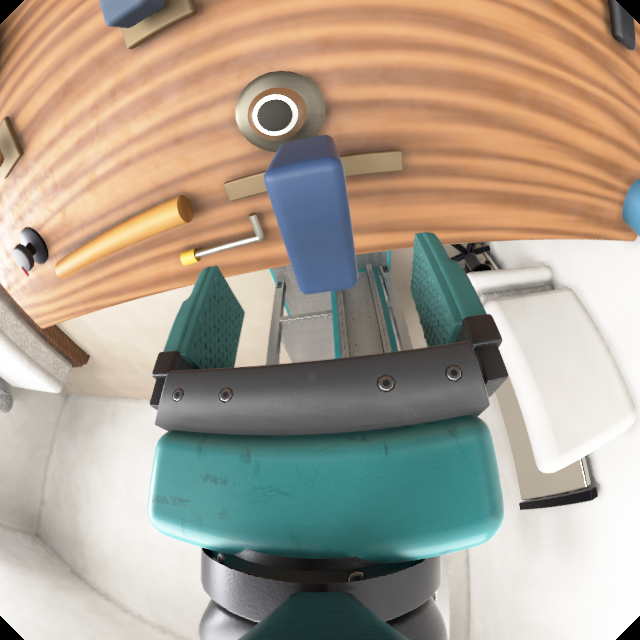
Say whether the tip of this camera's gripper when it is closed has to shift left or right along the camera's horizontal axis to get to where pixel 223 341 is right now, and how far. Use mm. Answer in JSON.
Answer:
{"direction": "left", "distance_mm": 46}

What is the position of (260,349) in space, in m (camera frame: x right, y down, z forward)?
(-0.443, 0.220, 1.914)

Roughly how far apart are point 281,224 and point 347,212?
0.144 feet

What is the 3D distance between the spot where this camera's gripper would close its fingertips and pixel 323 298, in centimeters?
119.3

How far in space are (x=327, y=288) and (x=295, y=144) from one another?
121mm

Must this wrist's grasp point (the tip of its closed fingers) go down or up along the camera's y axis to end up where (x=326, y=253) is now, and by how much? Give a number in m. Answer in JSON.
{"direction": "up", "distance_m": 0.025}

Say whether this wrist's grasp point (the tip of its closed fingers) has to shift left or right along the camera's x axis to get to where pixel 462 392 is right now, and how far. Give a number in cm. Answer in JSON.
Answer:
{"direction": "right", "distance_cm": 3.5}

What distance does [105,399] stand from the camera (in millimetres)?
2953

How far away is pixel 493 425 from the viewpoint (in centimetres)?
124.6

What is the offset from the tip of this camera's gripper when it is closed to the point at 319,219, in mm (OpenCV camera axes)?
(0, -43, 32)

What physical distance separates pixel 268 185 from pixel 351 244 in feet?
0.232

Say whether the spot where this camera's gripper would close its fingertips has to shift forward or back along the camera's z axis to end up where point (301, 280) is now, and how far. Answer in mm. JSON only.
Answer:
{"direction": "forward", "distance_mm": 73}

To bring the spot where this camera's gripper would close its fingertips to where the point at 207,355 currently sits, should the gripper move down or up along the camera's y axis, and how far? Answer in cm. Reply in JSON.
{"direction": "down", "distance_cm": 3.7}

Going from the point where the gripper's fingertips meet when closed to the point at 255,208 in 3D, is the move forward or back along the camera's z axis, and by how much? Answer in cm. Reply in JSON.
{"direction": "forward", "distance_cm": 19.2}

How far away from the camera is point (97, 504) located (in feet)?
6.193

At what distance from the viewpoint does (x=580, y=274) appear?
0.541 m

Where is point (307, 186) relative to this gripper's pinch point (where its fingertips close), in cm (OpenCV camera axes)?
(-0.7, -5.8, 1.4)

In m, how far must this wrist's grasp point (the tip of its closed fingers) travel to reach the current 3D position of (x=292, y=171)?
0.067

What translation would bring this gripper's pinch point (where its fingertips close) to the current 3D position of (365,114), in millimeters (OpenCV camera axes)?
(52, -209, 99)

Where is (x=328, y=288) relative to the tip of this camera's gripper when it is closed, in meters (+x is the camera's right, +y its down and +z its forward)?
(0.008, -0.003, 0.079)
